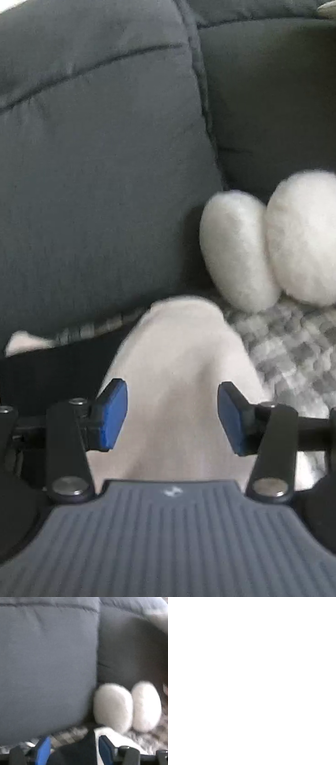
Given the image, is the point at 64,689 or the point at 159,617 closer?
the point at 64,689

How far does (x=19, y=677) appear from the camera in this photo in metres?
0.274

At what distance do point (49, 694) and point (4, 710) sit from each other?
0.086 metres

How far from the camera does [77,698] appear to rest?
13.85 inches

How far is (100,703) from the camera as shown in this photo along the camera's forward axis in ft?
1.218

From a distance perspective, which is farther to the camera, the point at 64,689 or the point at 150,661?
the point at 150,661

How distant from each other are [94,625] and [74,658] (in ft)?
0.384

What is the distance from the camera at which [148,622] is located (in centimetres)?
55.1

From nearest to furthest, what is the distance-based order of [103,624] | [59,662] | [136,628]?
[59,662] → [103,624] → [136,628]

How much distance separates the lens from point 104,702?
14.42 inches

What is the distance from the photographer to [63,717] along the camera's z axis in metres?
0.333

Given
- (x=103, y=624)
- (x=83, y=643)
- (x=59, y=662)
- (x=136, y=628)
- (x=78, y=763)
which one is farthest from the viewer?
(x=136, y=628)

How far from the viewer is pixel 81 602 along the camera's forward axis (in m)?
0.377

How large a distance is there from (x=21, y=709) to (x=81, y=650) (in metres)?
0.172

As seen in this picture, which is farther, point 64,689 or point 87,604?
point 87,604

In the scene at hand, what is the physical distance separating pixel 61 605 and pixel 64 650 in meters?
0.103

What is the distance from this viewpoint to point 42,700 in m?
0.300

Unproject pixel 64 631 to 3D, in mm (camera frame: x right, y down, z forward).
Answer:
(-38, -97, 337)

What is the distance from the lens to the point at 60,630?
0.332 metres

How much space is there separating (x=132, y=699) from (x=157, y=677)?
0.257 meters

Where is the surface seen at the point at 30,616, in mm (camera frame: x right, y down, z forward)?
(-97, -121, 297)

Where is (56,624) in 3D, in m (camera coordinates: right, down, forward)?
(-0.052, -0.111, 0.327)

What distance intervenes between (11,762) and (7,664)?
21.8cm
